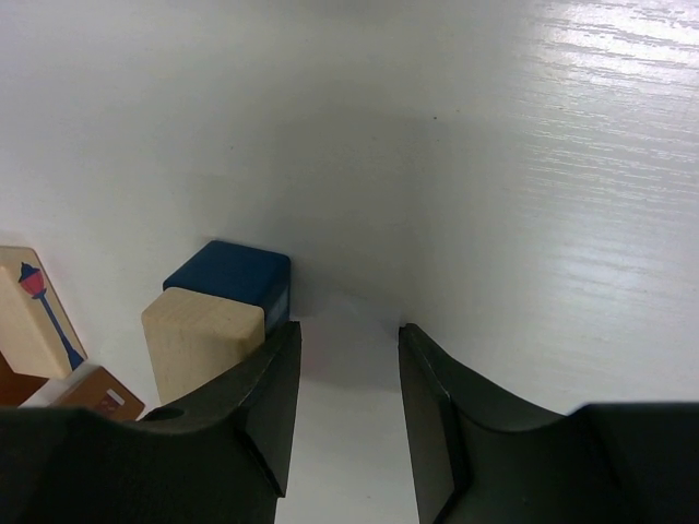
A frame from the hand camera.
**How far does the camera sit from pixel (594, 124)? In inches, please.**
roughly 4 inches

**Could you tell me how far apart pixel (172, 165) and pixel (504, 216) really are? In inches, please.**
roughly 4 inches

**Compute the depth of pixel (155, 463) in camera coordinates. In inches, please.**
roughly 2 inches

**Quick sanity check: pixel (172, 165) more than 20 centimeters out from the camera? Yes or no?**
no

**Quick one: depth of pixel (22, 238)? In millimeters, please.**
roughly 171 millimeters

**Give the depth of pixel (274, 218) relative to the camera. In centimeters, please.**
roughly 14 centimeters

